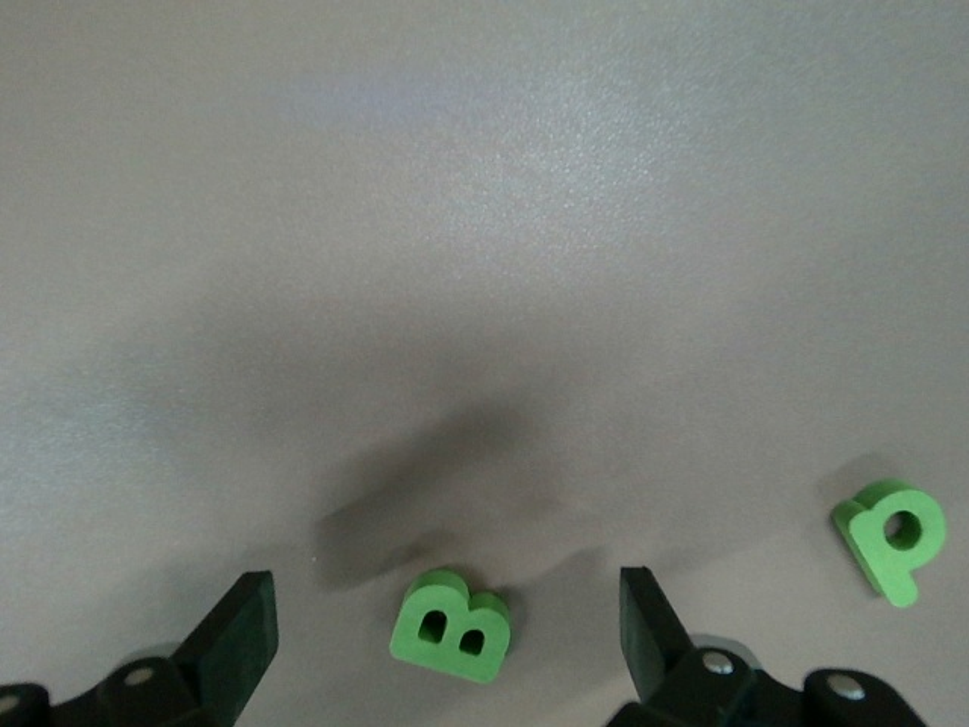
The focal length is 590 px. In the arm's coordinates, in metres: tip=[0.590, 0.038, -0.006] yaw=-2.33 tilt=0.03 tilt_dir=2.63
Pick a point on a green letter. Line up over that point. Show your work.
Green letter: pixel (456, 635)
Going straight down, the gripper lands at: (448, 579)
Gap right in the picture ≈ 0.002 m
Gap up in the picture ≈ -0.013 m
Picture right, in the arm's axes = (cos(yaw), sin(yaw)) = (cos(-2.33), sin(-2.33)) = (-0.688, -0.725)
Picture up, in the arm's axes = (-sin(yaw), cos(yaw)) = (0.725, -0.688)
Move = gap right × picture right + gap up × picture up = 0.002 × (-0.688, -0.725) + (-0.013) × (0.725, -0.688) = (-0.011, 0.007) m
Target = tip + move = (0.590, 0.038) + (-0.011, 0.007) = (0.579, 0.045) m
Length of the move = √((-0.011)² + 0.007²) = 0.013 m
Already lined up (within 0.02 m)? 0.013 < 0.02, so yes
